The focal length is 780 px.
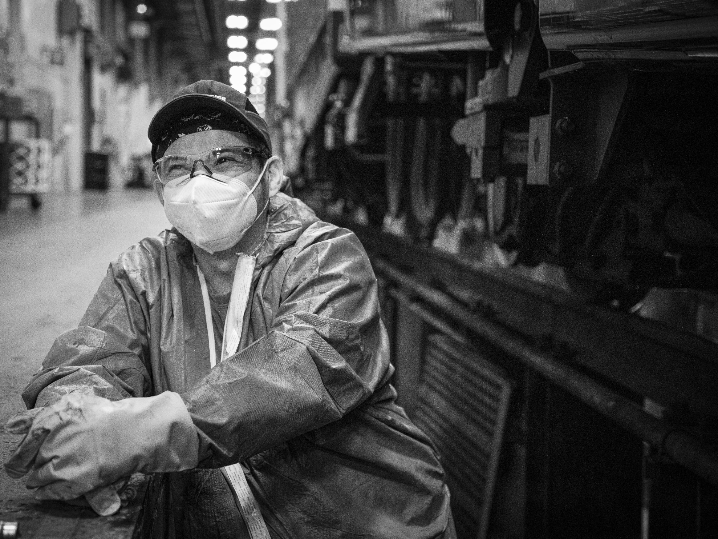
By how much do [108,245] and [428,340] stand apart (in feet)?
7.89

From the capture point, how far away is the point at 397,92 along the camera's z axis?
5.24 meters

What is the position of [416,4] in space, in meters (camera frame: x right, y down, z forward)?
(0.25, -1.15, 3.40)

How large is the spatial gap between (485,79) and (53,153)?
1617 cm

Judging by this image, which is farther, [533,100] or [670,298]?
[670,298]

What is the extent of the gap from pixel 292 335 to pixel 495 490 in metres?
2.81

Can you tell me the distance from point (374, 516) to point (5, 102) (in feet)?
33.2

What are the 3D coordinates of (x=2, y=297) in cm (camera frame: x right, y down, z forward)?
(-165, 13, 360)

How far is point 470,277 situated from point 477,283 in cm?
16

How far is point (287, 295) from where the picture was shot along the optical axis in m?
1.80

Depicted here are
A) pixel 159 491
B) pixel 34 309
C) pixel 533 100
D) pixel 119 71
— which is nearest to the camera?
pixel 159 491

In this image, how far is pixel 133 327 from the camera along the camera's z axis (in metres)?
1.82

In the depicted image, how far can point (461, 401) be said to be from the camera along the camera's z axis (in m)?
4.76

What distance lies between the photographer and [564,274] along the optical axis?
4347 mm

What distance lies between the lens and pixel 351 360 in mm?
1742

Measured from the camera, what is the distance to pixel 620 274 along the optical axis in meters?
3.52

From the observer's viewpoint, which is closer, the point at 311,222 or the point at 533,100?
the point at 311,222

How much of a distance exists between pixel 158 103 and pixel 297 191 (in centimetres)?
2254

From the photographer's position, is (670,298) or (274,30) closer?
(670,298)

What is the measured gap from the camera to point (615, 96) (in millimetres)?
2132

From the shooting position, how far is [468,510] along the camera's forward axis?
171 inches

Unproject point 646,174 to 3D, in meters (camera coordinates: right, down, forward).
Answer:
(0.91, -0.30, 2.50)

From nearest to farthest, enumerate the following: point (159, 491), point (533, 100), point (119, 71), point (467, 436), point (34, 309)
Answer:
point (159, 491) → point (533, 100) → point (34, 309) → point (467, 436) → point (119, 71)
